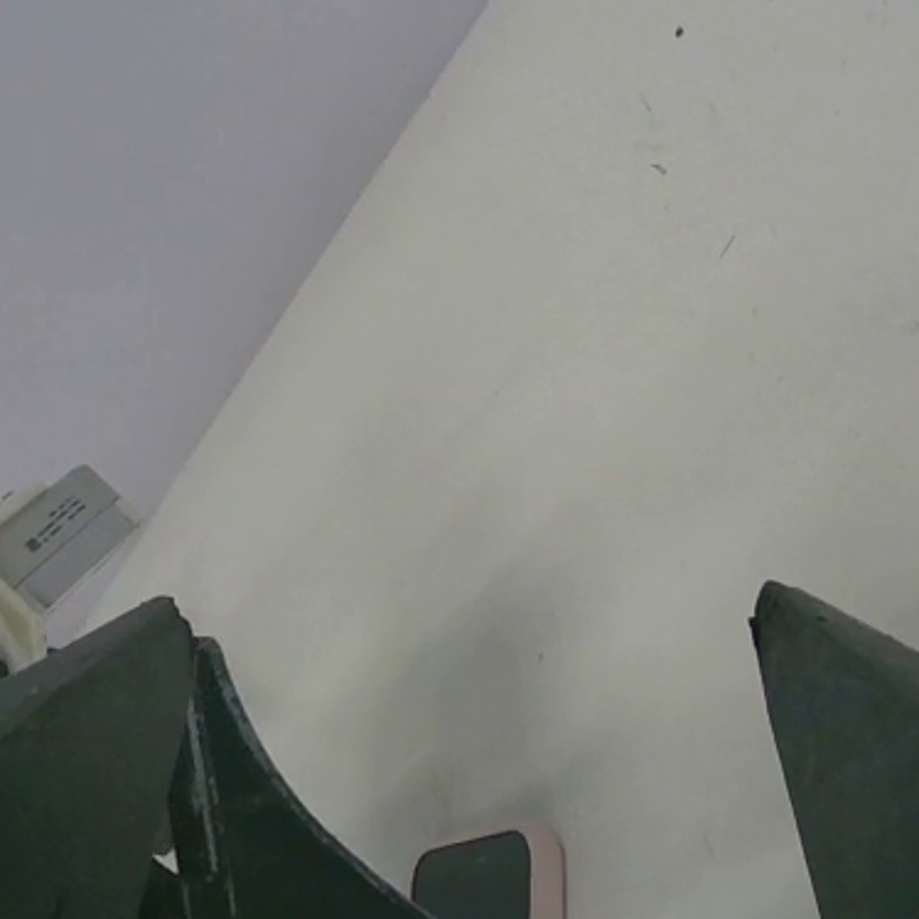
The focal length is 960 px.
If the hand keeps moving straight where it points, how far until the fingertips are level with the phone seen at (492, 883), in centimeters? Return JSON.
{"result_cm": 2.2}
